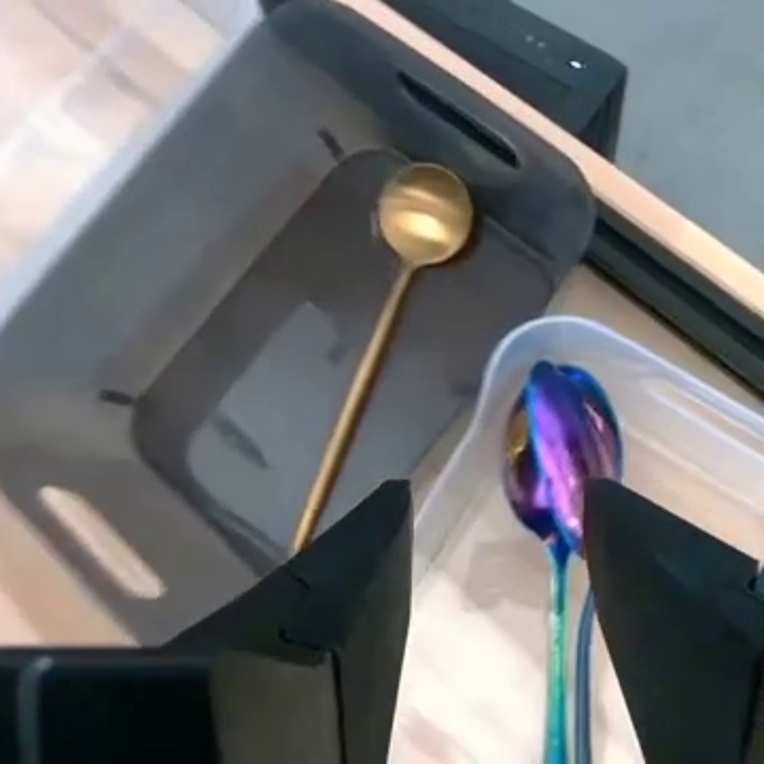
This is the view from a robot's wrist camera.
What's the forward offset of the rainbow spoon @ (559, 476) from the fingertips along the tool axis in cm? No need to be exact. The rainbow spoon @ (559, 476) is 10cm ahead.
can u tell if the rainbow spoon @ (559, 476) is left or right of gripper Pretty sure it's right.
